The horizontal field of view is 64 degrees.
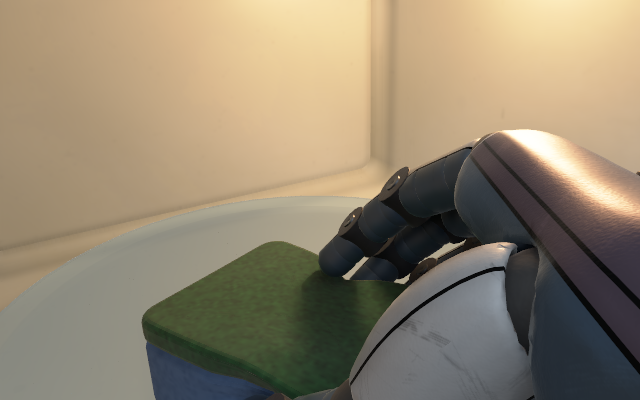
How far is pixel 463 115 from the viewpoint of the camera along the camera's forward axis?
319 millimetres

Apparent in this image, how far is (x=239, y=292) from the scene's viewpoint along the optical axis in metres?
0.16

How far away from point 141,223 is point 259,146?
94 mm

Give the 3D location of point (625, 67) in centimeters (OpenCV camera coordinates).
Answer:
(13.5, -5.8, 22.4)

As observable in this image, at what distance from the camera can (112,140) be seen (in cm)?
30.9

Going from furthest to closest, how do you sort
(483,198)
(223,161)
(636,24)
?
(223,161) → (636,24) → (483,198)

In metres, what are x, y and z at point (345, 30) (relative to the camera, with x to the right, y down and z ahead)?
(0.018, -0.120, 0.359)

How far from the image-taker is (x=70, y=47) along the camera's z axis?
0.28m

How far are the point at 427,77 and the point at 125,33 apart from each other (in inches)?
7.50

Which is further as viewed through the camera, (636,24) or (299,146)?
(299,146)

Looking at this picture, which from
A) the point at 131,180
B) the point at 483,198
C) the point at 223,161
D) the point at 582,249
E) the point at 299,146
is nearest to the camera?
the point at 582,249

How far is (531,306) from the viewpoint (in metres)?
0.07

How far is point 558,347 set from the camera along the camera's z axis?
0.201 feet

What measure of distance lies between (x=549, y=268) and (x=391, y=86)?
0.32 metres

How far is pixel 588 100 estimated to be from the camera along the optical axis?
24.3cm

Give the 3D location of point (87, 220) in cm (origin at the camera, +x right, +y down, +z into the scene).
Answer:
(-14.5, 1.3, 31.8)

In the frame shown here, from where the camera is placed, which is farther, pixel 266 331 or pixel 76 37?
pixel 76 37

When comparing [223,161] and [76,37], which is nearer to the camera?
[76,37]

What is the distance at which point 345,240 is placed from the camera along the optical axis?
0.16 m

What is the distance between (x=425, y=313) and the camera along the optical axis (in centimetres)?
7.8

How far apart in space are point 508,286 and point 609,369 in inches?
0.83

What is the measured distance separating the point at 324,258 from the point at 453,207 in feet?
0.16

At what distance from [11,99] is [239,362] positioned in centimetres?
22.8
